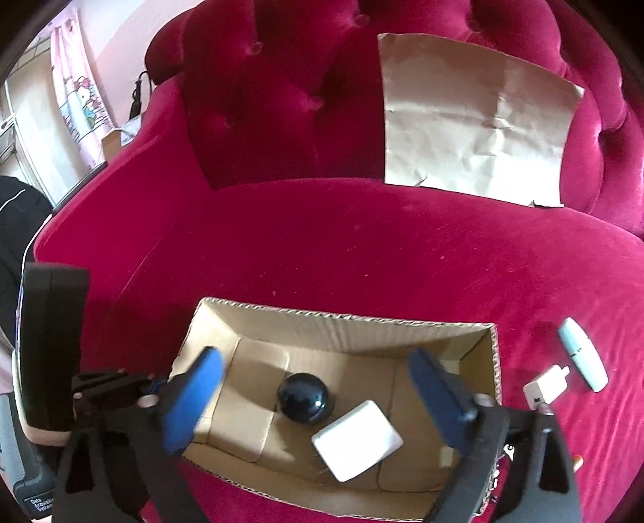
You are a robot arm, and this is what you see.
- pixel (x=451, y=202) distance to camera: 29.4 cm
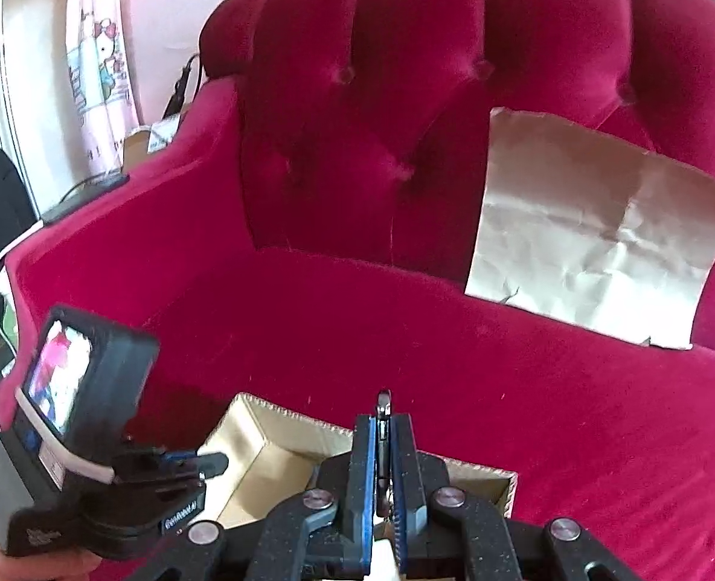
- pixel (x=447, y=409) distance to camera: 31.9 cm
